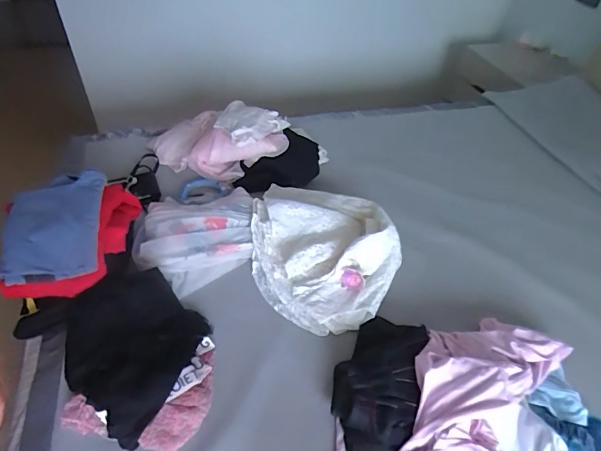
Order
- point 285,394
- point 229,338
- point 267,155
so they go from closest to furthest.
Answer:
point 285,394 < point 229,338 < point 267,155

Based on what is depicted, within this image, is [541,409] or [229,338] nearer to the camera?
[541,409]

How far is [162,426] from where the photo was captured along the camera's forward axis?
0.742 meters

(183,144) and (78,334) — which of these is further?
(183,144)

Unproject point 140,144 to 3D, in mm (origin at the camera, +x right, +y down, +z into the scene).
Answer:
(-523, -266, 1377)

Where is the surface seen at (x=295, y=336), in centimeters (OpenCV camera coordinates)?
(-1.1, 24.0, 91.3)

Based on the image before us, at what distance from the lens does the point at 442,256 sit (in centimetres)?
110.3

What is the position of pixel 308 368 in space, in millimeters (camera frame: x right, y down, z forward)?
(17, 291, 857)

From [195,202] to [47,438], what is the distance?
627 mm

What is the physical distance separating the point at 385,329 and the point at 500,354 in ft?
0.724

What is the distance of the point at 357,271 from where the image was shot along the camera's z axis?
3.147 feet

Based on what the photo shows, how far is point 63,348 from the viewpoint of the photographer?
2.804 ft

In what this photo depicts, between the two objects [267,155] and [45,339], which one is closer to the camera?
[45,339]

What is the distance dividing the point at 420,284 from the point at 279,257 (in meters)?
0.362

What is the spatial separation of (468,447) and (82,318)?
0.766 m

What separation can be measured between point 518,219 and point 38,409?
1.231 meters

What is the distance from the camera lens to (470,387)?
73.6cm

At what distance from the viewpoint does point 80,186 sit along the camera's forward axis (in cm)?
97.0

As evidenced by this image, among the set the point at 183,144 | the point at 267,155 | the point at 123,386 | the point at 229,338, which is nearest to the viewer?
the point at 123,386

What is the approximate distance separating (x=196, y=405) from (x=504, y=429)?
1.765 ft

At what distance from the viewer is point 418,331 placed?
34.04 inches

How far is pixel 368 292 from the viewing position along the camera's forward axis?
95.0cm

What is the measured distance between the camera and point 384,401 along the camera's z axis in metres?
0.737
